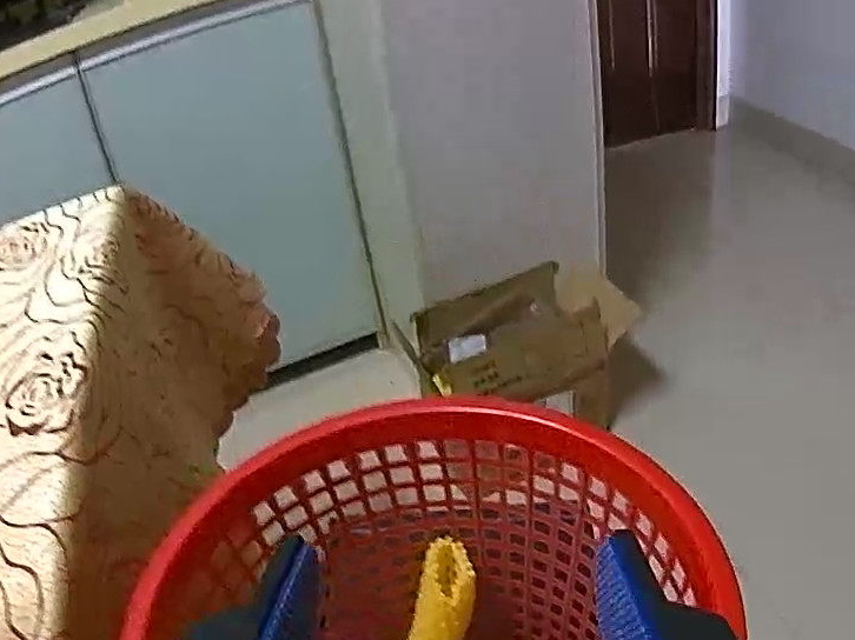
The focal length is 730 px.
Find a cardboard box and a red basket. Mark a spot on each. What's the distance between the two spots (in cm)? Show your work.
Cardboard box: pixel (538, 333), depth ≈ 103.6 cm
Red basket: pixel (532, 487), depth ≈ 29.7 cm
Gap across the image ≈ 13.7 cm
Depth gap = 103.6 - 29.7 = 73.9 cm
Total distance = √(gap across the image² + depth gap²) = √(13.7² + 73.9²) = 75.2 cm
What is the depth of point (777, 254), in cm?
155.1
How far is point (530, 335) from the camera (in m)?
1.046
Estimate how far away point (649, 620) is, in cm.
9.4
